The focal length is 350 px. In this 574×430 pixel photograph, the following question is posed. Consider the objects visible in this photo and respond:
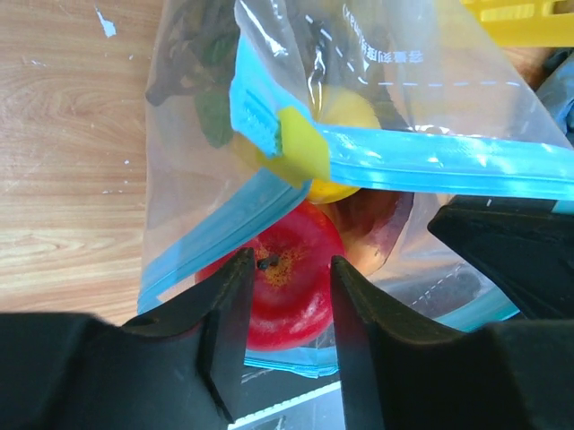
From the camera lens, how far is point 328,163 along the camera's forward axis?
3.20 inches

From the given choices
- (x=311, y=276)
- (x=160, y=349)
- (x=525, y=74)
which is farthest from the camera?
(x=525, y=74)

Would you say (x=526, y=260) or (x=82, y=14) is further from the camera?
(x=82, y=14)

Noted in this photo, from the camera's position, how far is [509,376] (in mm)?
31

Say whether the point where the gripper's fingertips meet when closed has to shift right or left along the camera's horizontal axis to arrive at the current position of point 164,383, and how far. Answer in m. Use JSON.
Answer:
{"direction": "left", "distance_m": 0.018}

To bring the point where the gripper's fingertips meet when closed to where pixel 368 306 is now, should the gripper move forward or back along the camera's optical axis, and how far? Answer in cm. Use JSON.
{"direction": "back", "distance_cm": 6.0}

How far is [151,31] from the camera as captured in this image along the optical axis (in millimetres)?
232

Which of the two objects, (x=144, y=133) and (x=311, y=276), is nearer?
(x=311, y=276)

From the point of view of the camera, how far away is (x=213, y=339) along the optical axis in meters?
0.07

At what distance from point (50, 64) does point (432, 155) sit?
0.777ft

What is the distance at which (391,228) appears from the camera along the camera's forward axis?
181 millimetres

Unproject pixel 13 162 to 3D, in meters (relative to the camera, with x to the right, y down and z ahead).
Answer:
(-0.174, -0.035, 0.215)

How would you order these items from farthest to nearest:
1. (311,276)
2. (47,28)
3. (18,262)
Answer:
(18,262) → (47,28) → (311,276)

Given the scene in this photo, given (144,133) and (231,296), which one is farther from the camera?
(144,133)

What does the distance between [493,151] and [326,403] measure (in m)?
0.43

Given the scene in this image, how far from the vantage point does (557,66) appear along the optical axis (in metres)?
0.45

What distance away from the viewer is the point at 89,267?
0.834 ft

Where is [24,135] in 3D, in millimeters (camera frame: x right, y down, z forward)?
(-166, -51, 214)

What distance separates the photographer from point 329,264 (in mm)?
152

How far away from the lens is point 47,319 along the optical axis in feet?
0.11

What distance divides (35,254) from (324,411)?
36.2 cm

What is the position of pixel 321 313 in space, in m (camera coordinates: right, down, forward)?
(0.012, 0.040, 0.148)

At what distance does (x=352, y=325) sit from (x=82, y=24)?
0.24 meters

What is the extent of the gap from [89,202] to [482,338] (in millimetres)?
264

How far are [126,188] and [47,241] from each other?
6.2cm

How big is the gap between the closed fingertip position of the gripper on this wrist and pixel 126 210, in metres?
0.16

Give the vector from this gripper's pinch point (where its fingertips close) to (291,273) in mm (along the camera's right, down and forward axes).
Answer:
(0, 5, 1)
